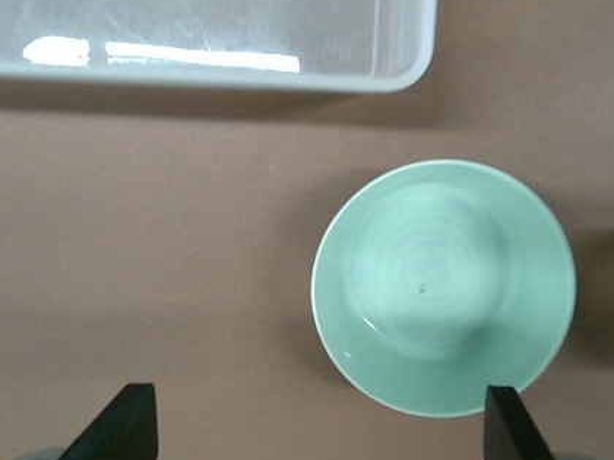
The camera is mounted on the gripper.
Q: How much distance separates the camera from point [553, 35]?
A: 27.7 centimeters
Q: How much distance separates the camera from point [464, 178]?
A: 26.9 centimeters
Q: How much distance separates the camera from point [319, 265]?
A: 26.9 centimeters
